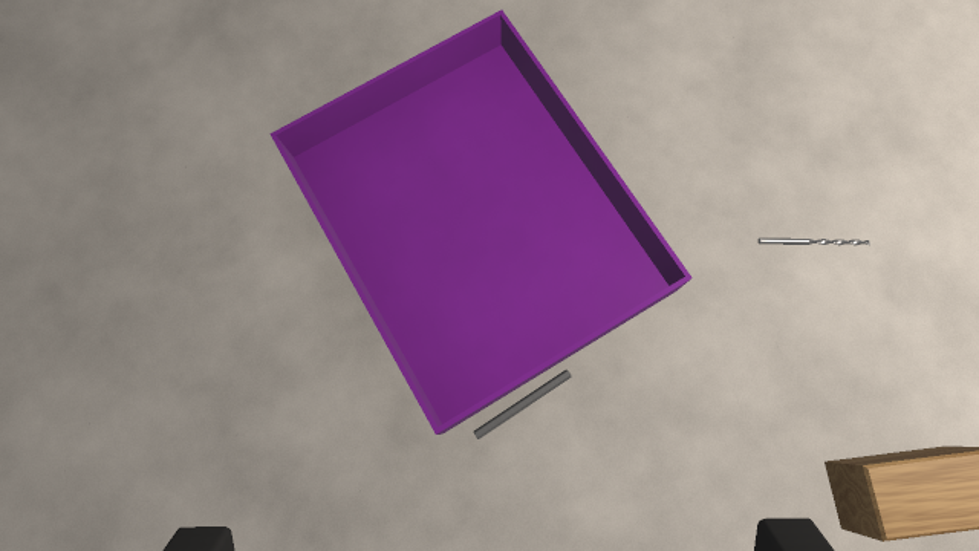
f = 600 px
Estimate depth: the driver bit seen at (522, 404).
Looks like 31.6 cm.
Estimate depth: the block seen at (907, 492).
Looks like 26.9 cm.
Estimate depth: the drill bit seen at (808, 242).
Looks like 33.4 cm.
